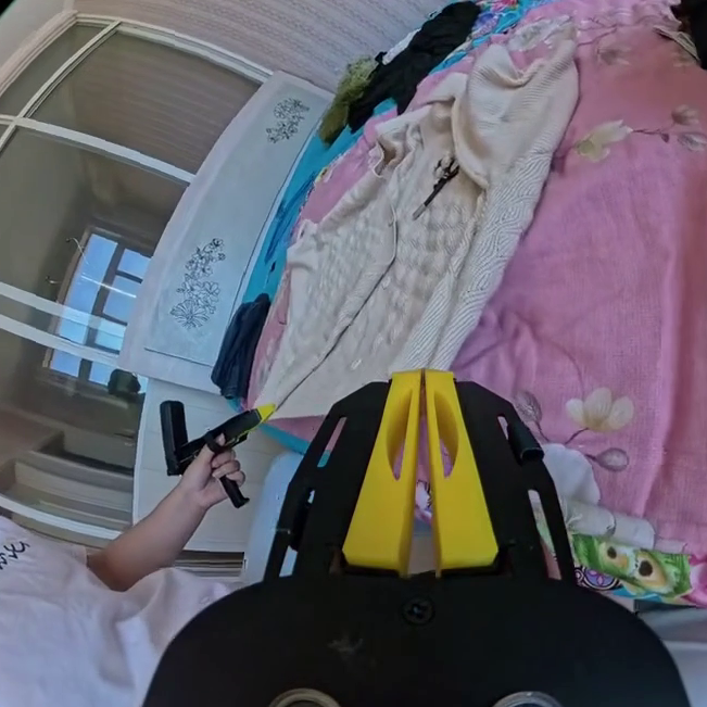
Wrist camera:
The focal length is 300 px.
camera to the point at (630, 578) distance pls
10.5 centimetres
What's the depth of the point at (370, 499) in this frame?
6.9 centimetres
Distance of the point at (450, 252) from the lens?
27.9 centimetres
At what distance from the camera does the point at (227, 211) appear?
132.8 centimetres
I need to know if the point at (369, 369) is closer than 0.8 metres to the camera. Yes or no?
yes
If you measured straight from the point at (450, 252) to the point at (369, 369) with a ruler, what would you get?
15.3 centimetres
